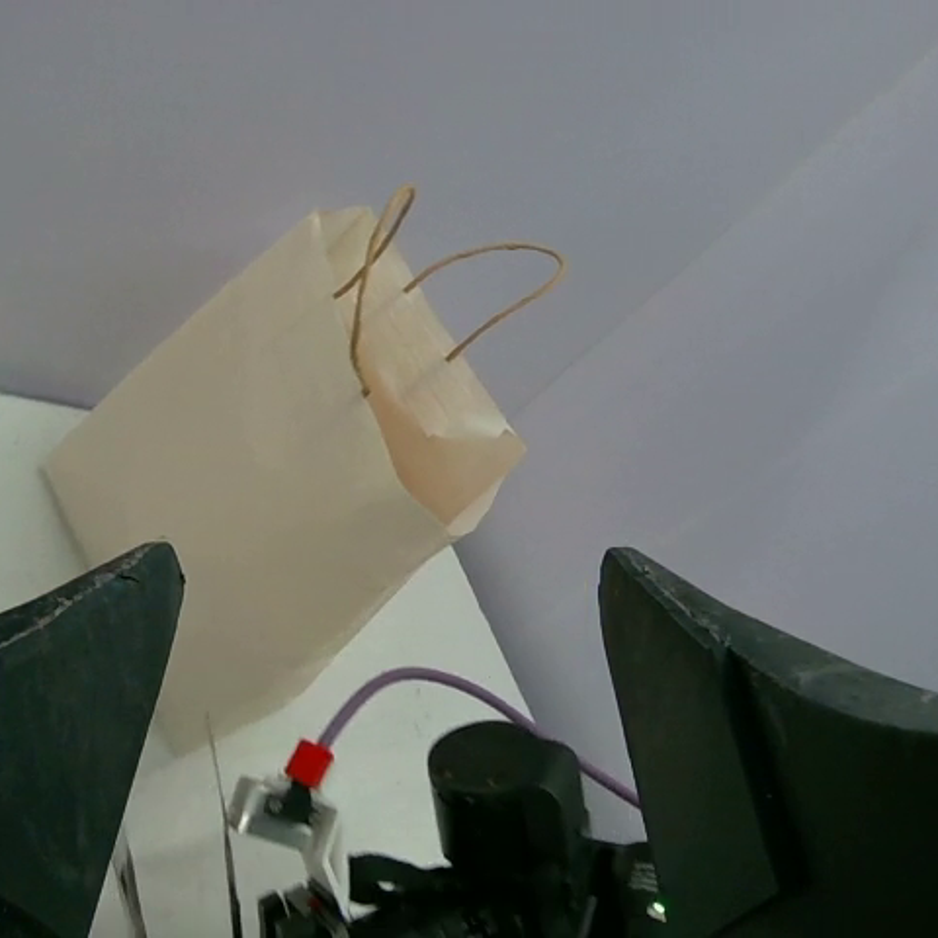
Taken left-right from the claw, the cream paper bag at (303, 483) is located 63mm to the left.
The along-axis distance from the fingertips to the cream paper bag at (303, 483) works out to 214mm.
